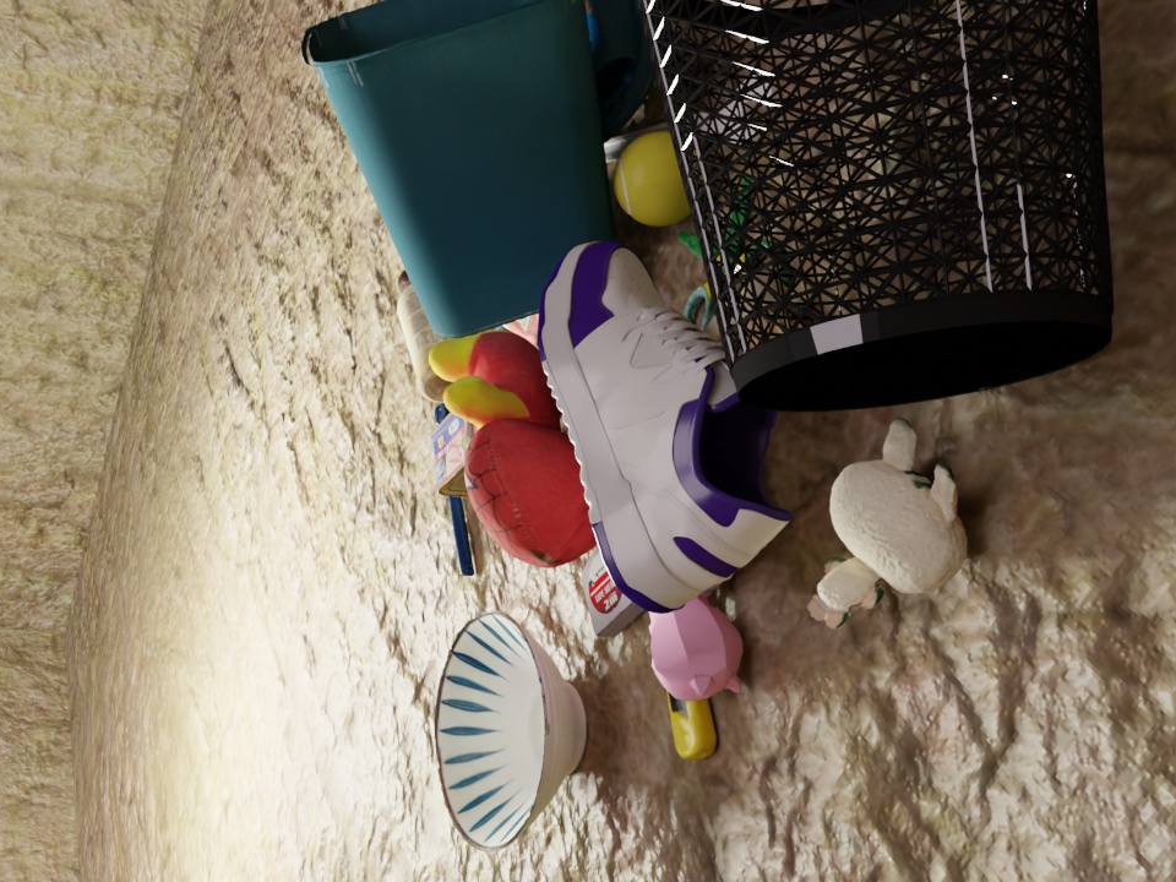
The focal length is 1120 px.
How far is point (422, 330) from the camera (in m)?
1.102
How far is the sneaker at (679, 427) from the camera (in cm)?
64.7
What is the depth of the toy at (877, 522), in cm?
58.6
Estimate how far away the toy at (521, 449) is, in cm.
87.0
